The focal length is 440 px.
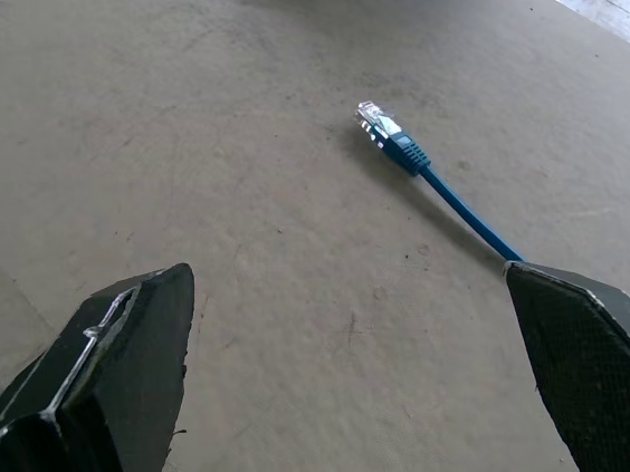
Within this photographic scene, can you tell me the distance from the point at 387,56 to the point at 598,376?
0.195 metres

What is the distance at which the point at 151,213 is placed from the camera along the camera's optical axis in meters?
0.159

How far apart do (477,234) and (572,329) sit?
0.110m

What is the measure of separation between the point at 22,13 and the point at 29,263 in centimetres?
14.3

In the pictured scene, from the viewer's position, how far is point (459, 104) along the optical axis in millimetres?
215

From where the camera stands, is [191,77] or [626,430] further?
[191,77]

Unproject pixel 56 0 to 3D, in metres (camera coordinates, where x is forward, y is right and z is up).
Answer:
(0.216, -0.132, 0.121)

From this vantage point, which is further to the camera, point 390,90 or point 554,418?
point 390,90

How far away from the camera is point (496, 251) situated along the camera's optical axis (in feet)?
0.593

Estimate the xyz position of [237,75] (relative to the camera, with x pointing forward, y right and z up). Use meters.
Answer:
(0.209, -0.037, 0.077)

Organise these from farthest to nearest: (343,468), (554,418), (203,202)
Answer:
(203,202), (343,468), (554,418)

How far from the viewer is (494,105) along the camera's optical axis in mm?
219

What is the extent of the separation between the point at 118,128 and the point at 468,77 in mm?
171

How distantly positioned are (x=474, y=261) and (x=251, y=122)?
4.39 inches

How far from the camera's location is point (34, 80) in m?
0.183

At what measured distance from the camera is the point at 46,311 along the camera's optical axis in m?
0.135

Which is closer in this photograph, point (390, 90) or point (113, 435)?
point (113, 435)

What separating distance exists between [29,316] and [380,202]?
0.133 m

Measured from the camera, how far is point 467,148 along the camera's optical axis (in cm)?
20.0

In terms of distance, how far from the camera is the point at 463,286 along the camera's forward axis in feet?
0.559

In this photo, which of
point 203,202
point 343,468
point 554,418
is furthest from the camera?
point 203,202

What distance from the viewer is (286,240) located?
166 mm

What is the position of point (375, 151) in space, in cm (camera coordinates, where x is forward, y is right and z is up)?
(19.7, 2.7, 3.8)
